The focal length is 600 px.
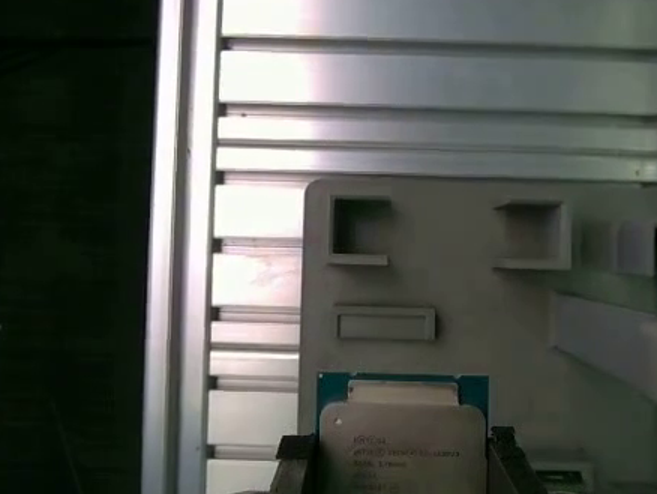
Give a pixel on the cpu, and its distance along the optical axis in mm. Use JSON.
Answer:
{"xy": [402, 458], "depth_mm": 151}

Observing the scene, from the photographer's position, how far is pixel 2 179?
1.24 m

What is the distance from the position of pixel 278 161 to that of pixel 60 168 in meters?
1.02

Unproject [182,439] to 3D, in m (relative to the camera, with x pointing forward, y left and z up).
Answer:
(0.355, 0.085, -0.111)

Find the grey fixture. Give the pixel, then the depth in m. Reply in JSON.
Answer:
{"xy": [488, 311], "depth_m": 0.336}

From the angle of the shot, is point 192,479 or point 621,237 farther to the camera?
point 192,479

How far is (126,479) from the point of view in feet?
3.99

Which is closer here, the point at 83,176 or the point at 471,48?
the point at 471,48

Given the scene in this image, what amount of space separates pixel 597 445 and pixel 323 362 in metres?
0.16

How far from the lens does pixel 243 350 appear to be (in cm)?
35.4

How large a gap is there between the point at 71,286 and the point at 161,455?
973mm

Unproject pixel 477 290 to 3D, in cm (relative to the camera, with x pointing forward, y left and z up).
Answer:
(33.7, -8.5, -2.5)

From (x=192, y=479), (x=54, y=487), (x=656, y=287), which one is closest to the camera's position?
(x=656, y=287)

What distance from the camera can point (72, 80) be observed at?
48.28 inches

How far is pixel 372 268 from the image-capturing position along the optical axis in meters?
0.34

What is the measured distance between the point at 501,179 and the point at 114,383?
107.1 cm

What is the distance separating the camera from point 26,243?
1236 mm

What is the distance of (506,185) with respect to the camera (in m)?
0.34

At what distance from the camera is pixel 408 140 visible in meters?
0.35
